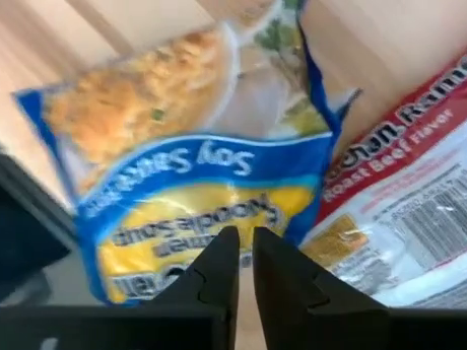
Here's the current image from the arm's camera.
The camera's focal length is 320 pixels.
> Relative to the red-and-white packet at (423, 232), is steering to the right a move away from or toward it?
Toward
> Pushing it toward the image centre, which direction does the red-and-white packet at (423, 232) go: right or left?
Left
